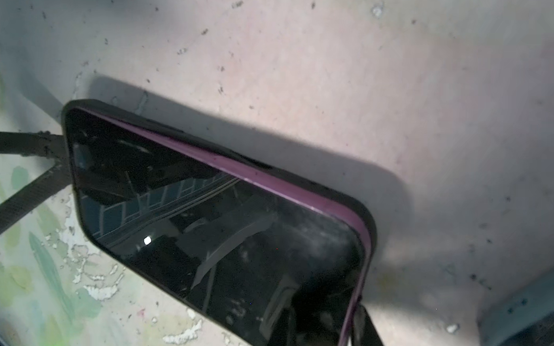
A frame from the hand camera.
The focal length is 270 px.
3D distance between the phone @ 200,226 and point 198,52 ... 6.4 cm
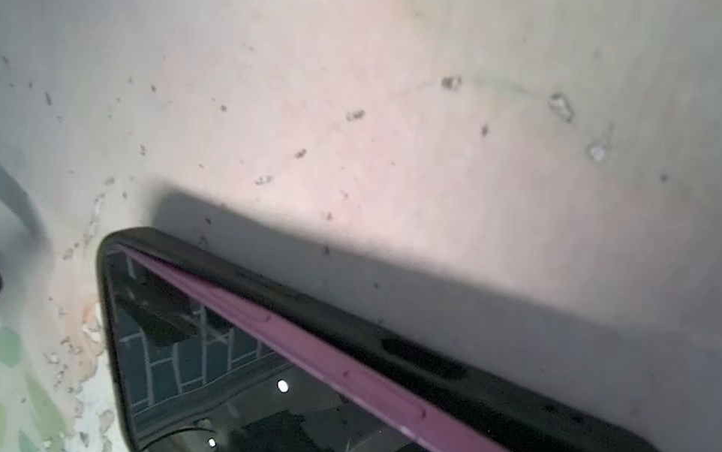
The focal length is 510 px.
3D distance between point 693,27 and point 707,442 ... 6.2 cm
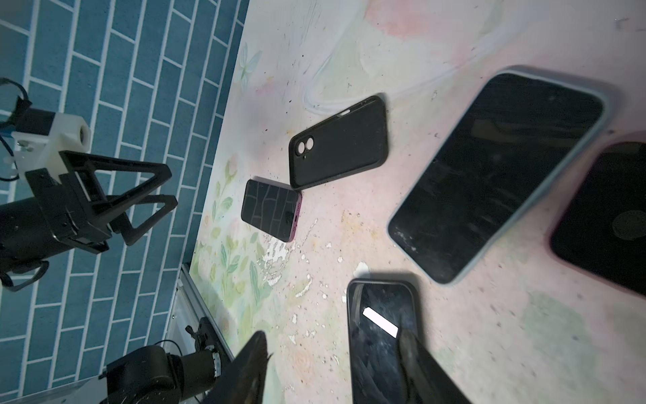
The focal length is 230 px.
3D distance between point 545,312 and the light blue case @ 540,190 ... 7.4 cm
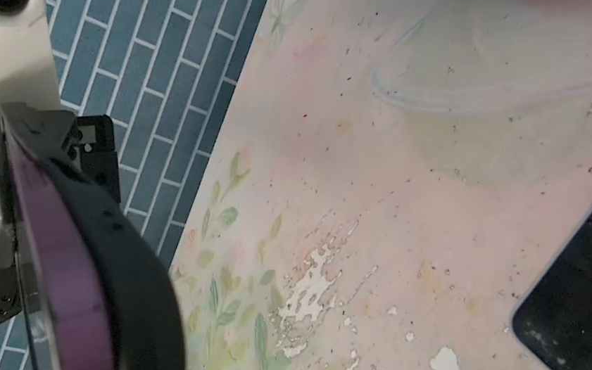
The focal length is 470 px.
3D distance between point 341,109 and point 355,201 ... 10.3 cm
